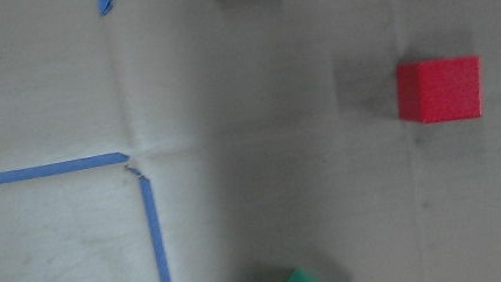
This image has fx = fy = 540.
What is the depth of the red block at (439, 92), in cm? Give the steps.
Physical size: about 4.7 cm
Opposite edges: (436, 61), (443, 120)
Size in pixels = sqrt((443 - 436)^2 + (120 - 61)^2) = 59 px
Depth = focal length * physical size / size in pixels = 540 * 4.7 / 59 = 43.0 cm
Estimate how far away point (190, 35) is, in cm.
48.7
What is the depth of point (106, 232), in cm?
52.0
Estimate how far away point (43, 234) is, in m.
0.52
